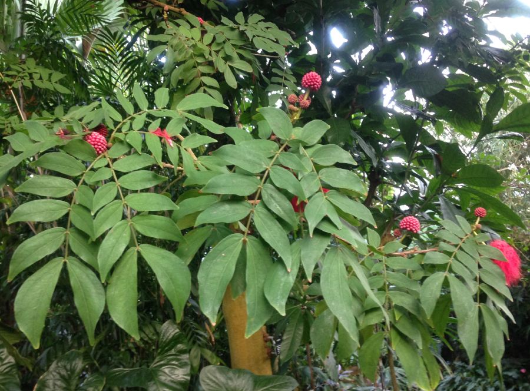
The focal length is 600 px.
I want to know how far the green leaflet at (217, 274) is from the camera.
45.0 cm
I'd like to know the distance between the green leaflet at (217, 274) and the red flower head at (511, 262).
38.9 cm
